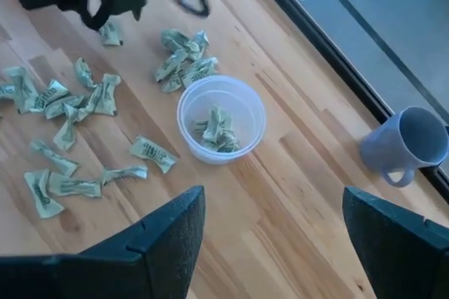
Sweeping a ruler's edge top-to-bottom across the picture, which object does it meet first, the pale green paper packet at (49, 208) or the cup?
=> The cup.
Suppose a bug flipped the camera feed horizontally. Would the pale green paper packet at (49, 208) then show up to the left or right of the cup?
=> Right.
Moving the cup only sideways to close the gap with the pale green paper packet at (49, 208), does it go left or right?
=> Left.
